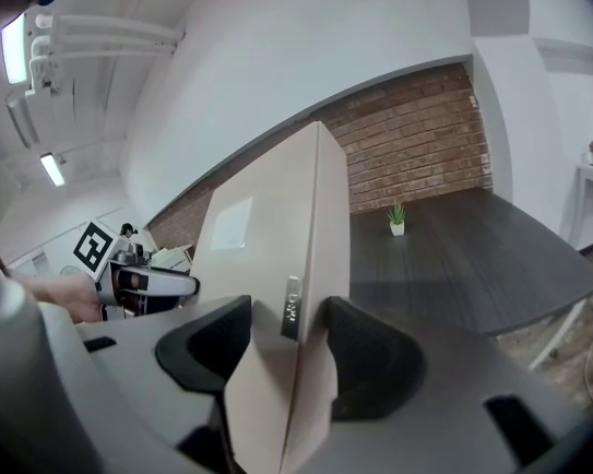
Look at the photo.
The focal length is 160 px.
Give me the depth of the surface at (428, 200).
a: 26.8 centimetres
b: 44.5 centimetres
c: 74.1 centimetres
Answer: c
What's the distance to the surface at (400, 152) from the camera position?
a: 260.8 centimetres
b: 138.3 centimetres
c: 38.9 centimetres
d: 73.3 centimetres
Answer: d
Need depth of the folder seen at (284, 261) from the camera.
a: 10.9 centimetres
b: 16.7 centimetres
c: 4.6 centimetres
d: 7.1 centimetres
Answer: a
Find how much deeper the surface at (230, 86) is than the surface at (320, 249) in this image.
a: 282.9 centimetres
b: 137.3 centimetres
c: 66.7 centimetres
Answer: c
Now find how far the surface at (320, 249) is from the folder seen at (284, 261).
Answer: 2.5 centimetres
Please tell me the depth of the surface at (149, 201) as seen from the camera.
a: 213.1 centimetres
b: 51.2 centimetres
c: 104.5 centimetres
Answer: a
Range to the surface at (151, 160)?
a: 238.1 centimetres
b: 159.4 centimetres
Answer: b
